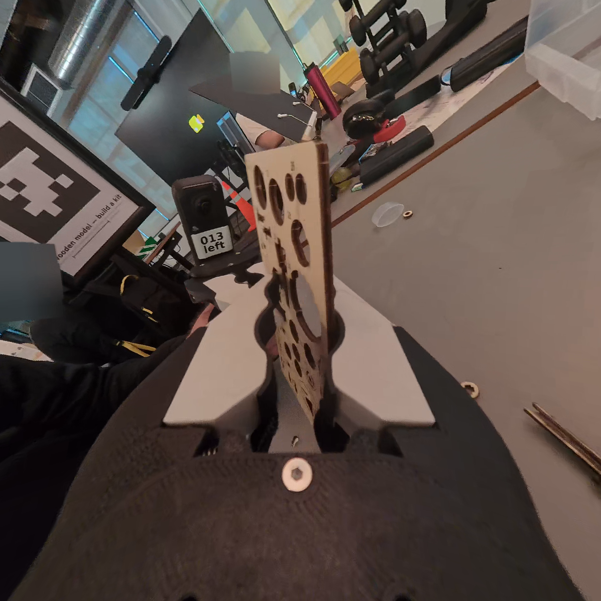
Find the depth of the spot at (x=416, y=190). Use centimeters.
38.4 cm
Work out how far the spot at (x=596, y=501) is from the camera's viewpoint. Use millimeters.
122 mm
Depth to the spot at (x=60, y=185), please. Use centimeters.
48.8 cm
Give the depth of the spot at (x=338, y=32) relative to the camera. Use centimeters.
347.5 cm
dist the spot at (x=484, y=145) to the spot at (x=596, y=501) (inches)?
15.8 in
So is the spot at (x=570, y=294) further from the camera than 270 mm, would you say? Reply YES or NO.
NO
